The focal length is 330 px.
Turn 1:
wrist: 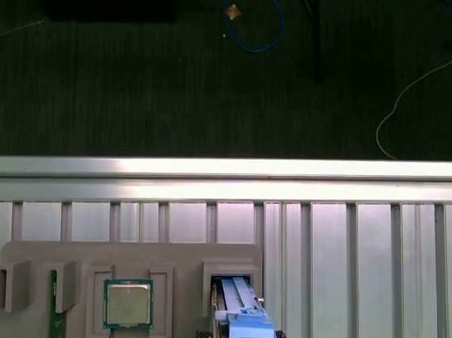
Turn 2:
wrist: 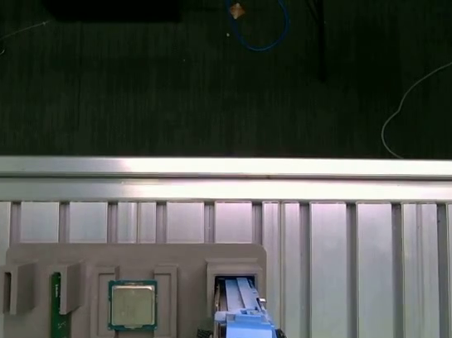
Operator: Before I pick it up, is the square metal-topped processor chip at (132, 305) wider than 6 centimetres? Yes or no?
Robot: no
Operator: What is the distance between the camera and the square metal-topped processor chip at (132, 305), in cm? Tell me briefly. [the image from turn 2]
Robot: Roughly 24.4 centimetres.
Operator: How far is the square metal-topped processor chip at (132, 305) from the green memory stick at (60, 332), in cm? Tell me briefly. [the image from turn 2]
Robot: Roughly 5.6 centimetres.
